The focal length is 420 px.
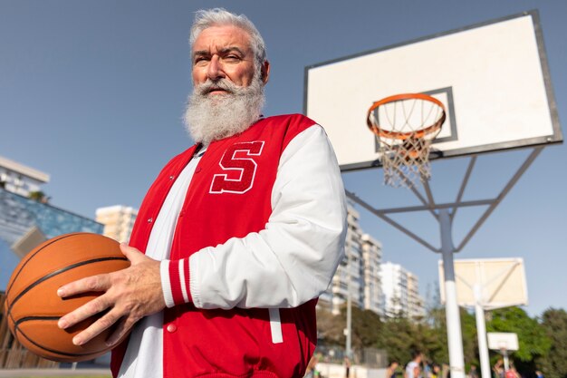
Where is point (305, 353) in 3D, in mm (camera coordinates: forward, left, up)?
(1420, -75, -557)

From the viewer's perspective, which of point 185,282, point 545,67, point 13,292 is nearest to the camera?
point 185,282

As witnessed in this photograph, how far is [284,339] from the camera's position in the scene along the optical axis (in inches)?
51.6

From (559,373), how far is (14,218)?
45.2m

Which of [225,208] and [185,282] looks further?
[225,208]

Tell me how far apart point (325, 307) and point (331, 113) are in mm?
54979

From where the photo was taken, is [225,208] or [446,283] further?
[446,283]

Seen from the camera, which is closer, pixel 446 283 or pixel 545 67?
pixel 545 67

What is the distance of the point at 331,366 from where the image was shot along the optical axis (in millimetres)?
31031

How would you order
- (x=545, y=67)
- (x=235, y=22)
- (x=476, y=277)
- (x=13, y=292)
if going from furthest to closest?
1. (x=476, y=277)
2. (x=545, y=67)
3. (x=235, y=22)
4. (x=13, y=292)

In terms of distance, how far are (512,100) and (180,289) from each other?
6.49 m

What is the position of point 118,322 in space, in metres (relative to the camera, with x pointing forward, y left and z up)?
(1.22, 0.48, -0.39)

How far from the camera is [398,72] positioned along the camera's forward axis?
24.5 feet

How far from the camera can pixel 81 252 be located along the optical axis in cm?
133

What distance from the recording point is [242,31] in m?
2.03

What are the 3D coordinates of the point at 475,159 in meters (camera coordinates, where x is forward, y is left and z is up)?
(7.10, -3.25, 0.51)

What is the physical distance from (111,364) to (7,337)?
22.0 m

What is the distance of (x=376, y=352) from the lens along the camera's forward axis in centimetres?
3200

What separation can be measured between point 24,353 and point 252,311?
2277 cm

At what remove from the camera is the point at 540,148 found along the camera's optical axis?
598cm

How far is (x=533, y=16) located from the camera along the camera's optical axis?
6512mm

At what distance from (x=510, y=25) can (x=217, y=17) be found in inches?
248

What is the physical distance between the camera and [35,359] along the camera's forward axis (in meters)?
20.1
